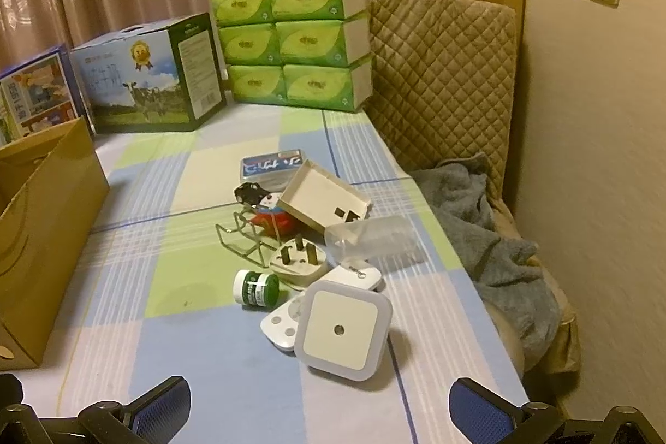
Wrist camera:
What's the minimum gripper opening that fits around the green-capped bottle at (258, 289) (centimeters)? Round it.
Just about 4cm.
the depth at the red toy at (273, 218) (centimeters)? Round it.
It's 41cm away.
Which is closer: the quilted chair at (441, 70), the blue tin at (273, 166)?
The blue tin sits closer.
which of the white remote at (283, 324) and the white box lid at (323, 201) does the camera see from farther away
The white box lid is further.
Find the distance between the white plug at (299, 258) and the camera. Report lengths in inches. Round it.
It's about 15in away.
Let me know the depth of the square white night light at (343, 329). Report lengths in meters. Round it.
The depth is 0.29m.
